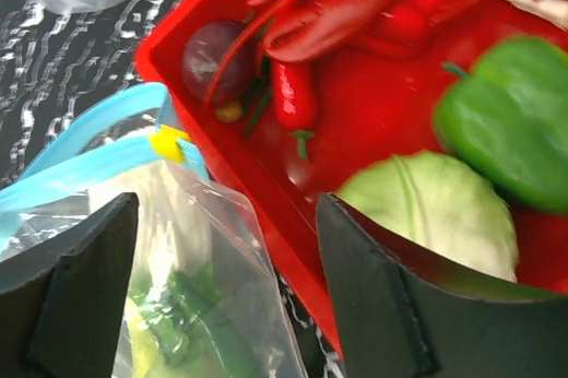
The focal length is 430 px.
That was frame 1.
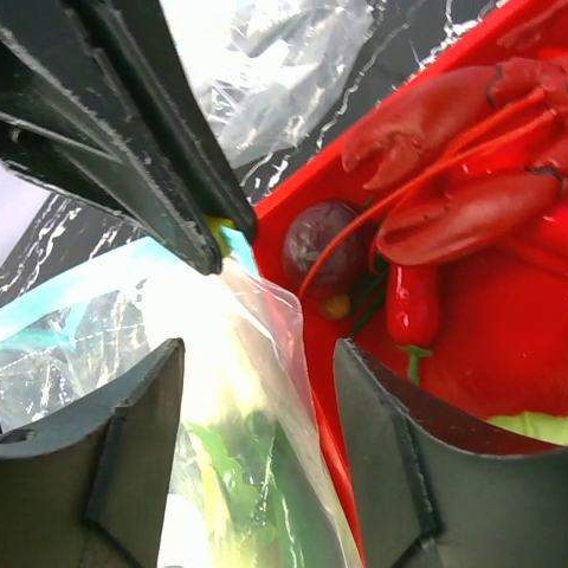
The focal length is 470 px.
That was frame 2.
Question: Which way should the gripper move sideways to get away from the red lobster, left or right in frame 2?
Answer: Left

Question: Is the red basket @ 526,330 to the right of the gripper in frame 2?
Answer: Yep

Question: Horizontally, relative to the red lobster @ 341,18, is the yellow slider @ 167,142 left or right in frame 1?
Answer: Left

